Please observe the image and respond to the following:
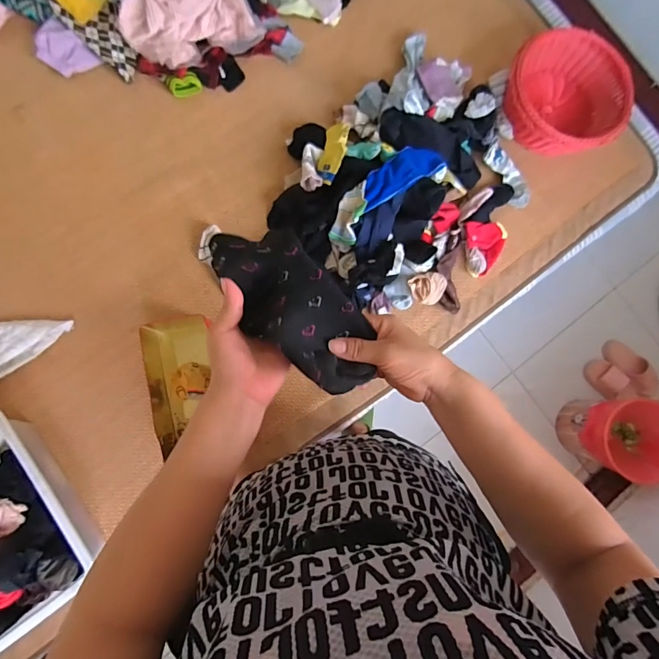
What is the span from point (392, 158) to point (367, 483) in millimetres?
661

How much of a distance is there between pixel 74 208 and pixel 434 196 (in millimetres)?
757

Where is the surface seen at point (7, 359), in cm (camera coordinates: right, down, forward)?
(-64.8, 6.0, 79.2)

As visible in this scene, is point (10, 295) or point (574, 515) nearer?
point (574, 515)

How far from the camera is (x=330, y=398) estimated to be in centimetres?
83.3

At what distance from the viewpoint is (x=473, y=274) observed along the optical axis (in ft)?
2.889

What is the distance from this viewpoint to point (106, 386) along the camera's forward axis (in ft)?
2.709

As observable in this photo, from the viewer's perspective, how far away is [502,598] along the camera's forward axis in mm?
293

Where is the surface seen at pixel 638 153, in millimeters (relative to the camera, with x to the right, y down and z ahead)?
(762, -433, 968)

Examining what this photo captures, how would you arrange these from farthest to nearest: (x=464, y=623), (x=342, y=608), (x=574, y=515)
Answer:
(x=574, y=515), (x=342, y=608), (x=464, y=623)

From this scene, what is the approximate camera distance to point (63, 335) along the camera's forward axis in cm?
82.6

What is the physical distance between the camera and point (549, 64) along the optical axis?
3.077 feet

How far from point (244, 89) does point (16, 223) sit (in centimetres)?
57.1

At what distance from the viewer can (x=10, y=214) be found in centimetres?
82.5

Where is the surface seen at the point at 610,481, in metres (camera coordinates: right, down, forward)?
(0.905, 0.489, 1.268)

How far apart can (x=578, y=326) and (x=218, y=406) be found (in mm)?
1406

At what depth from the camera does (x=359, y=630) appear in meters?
0.201

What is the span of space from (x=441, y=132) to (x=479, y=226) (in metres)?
0.213

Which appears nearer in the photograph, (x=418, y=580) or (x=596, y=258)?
(x=418, y=580)

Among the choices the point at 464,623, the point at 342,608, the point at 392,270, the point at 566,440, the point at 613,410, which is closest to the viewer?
the point at 464,623

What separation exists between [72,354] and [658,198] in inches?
75.59

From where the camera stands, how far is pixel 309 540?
1.062 feet
